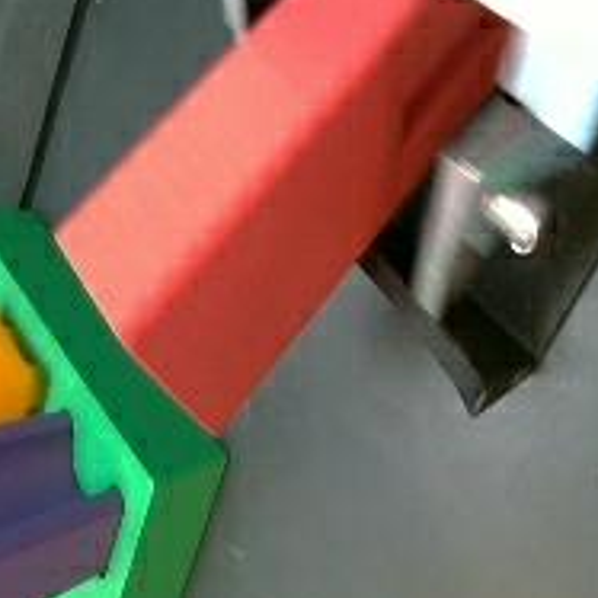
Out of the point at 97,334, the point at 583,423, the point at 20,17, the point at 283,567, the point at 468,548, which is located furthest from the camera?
the point at 20,17

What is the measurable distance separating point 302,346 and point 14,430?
141 mm

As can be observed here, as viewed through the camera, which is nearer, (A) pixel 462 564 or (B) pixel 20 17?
(A) pixel 462 564

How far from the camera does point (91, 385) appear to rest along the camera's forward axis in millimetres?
262

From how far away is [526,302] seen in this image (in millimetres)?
177

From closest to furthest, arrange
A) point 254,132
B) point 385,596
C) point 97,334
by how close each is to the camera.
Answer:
point 254,132 < point 385,596 < point 97,334

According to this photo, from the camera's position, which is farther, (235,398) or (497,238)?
(497,238)

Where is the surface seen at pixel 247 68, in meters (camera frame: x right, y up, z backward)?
(-0.011, 0.039, -0.113)

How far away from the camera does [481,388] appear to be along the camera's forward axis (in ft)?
0.407

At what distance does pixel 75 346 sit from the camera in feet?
0.919

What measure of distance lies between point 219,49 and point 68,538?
7.74 inches

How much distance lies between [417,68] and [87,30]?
0.975 ft

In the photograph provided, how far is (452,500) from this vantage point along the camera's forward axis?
201 millimetres

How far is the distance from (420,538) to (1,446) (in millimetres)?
193

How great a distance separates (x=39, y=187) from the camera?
378mm

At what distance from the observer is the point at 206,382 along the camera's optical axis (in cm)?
12.0

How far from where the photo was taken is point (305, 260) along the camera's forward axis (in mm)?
125

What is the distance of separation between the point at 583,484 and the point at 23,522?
21.7cm

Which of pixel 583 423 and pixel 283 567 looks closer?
pixel 583 423

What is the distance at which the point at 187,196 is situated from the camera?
0.102 meters

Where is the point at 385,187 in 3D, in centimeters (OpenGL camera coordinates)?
(2.4, 2.3, -13.8)

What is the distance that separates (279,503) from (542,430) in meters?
0.127

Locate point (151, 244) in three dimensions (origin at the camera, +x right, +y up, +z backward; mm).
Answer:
(-29, 8, -100)
